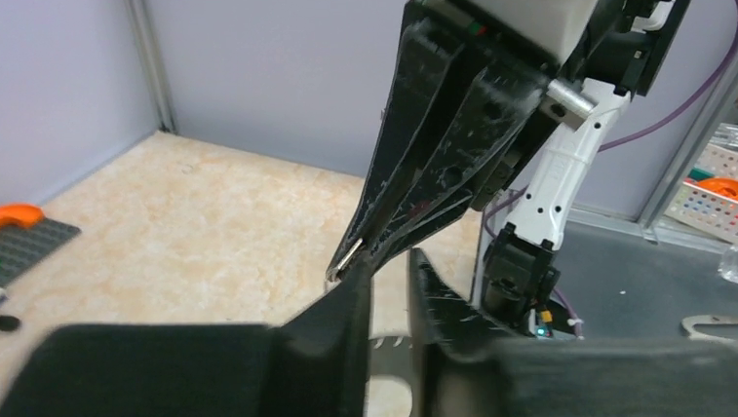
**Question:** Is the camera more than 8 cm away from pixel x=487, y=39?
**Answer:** Yes.

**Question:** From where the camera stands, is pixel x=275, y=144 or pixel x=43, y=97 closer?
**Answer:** Pixel x=43, y=97.

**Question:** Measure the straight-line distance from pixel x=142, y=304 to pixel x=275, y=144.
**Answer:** Roughly 45.0 cm.

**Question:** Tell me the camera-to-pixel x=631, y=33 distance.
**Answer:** Roughly 41.9 cm.

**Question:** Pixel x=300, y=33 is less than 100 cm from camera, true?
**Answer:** Yes.

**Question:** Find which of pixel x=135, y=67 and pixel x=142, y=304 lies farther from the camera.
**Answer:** Pixel x=135, y=67.

